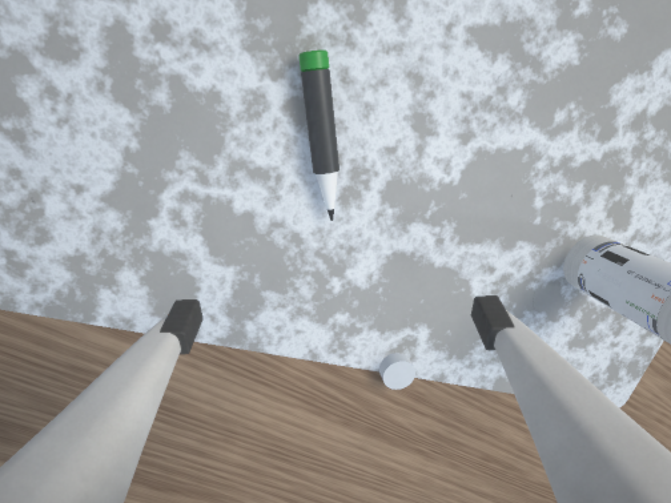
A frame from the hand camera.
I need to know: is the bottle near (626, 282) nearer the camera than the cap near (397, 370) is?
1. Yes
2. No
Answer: 1. Yes
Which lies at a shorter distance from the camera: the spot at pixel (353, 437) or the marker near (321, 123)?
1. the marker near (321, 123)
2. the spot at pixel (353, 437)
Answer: 1. the marker near (321, 123)
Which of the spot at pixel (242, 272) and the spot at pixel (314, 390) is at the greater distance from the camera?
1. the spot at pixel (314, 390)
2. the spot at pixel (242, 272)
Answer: 1. the spot at pixel (314, 390)
